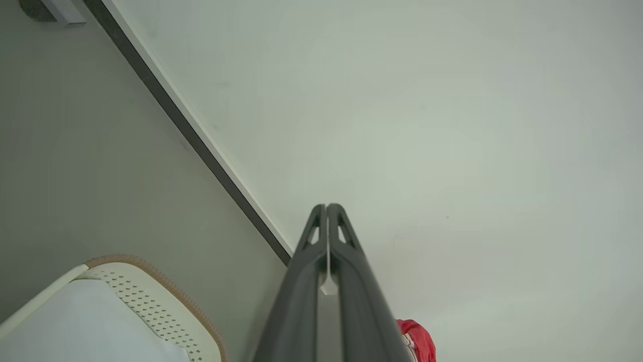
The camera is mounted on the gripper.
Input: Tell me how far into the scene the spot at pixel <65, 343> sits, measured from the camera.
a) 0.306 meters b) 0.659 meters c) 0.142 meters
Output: a
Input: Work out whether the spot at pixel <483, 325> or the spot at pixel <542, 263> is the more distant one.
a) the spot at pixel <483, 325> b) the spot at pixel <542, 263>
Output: a
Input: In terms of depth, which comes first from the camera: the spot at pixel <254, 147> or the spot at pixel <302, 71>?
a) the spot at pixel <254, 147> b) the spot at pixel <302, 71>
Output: b
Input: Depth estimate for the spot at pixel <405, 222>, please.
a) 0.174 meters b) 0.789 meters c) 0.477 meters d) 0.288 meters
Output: b
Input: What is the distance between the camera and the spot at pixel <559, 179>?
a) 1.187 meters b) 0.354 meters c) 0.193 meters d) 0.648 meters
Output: d
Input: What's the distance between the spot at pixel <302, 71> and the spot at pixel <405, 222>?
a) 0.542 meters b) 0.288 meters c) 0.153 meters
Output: a
